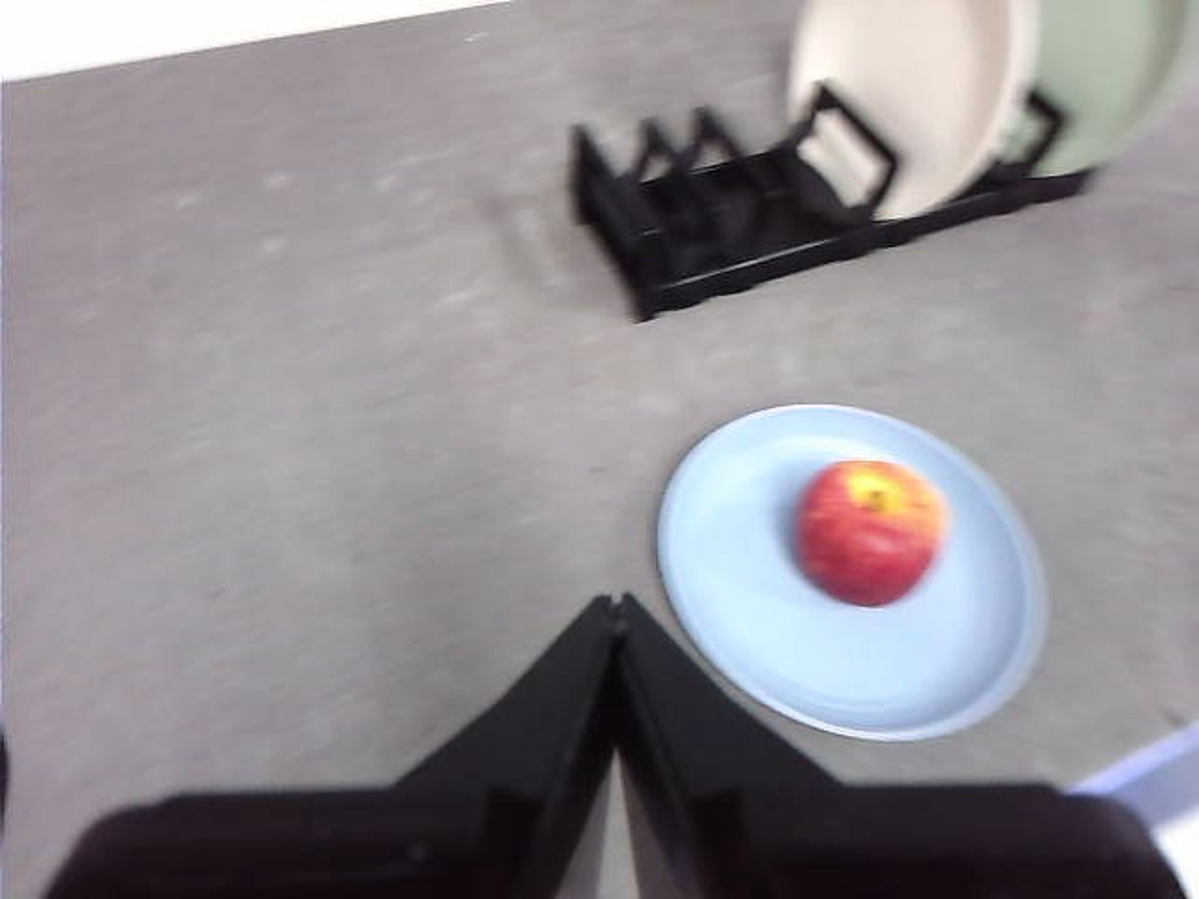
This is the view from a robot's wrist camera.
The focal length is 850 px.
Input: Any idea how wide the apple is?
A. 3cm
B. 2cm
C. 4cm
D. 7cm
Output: D. 7cm
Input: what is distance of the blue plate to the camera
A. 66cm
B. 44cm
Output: B. 44cm
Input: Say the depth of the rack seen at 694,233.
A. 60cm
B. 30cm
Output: A. 60cm
